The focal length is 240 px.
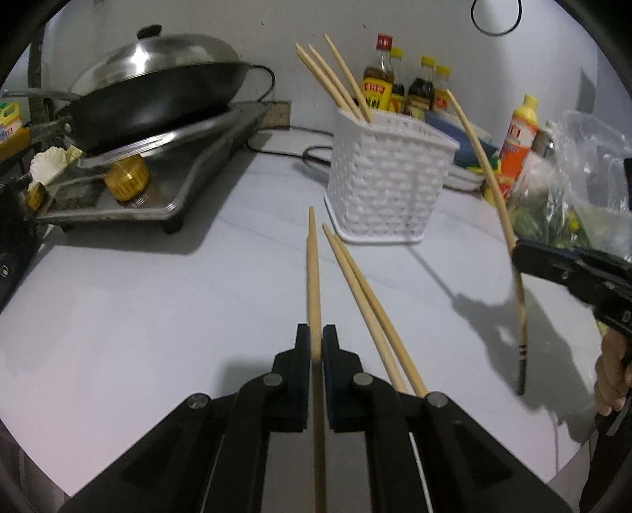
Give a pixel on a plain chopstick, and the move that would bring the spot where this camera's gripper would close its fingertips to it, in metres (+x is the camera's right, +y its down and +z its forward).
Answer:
(313, 276), offset (0.001, -0.029, 0.063)

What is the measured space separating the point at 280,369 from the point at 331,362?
2.0 cm

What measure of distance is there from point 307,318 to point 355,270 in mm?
62

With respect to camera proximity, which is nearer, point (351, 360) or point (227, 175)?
point (351, 360)

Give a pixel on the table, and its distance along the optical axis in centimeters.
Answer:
(138, 276), 18.4 centimeters

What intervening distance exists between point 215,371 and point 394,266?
17.6 cm

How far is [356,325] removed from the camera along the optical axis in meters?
0.173

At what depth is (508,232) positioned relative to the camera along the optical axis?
11.4cm

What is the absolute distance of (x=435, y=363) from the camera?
0.153 m

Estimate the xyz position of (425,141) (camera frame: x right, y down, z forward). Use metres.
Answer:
(0.088, -0.101, 0.156)

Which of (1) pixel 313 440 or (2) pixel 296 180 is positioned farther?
(2) pixel 296 180

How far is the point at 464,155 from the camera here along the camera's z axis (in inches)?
12.81

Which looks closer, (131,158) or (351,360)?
(351,360)

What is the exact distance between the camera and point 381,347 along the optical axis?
0.157 metres

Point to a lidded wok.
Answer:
(158, 87)

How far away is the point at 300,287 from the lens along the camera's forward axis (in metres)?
0.194

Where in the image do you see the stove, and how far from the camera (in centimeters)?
(158, 174), 16.8 centimeters

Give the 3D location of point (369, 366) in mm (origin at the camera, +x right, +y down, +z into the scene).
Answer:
(38, 65, 151)

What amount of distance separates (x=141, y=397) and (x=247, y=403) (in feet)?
0.373

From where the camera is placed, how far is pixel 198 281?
0.188 m

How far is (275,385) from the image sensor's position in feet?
0.252
